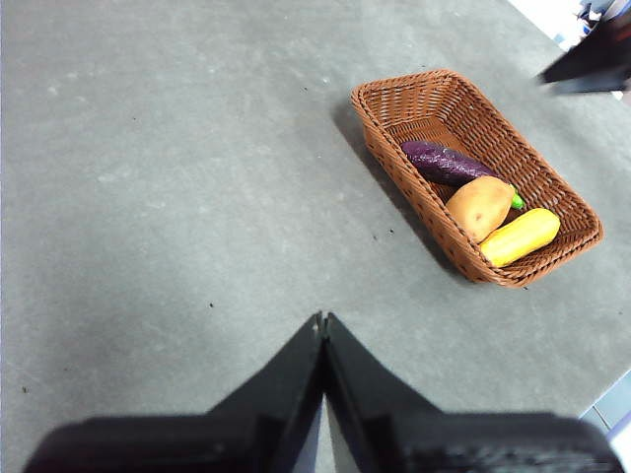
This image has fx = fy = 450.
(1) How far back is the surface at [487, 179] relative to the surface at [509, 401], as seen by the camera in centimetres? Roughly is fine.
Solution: approx. 9 centimetres
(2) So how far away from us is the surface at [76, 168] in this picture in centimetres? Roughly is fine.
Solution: approx. 44 centimetres
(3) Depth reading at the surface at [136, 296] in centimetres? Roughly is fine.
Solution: approx. 38 centimetres
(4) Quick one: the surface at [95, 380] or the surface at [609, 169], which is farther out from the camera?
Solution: the surface at [609, 169]
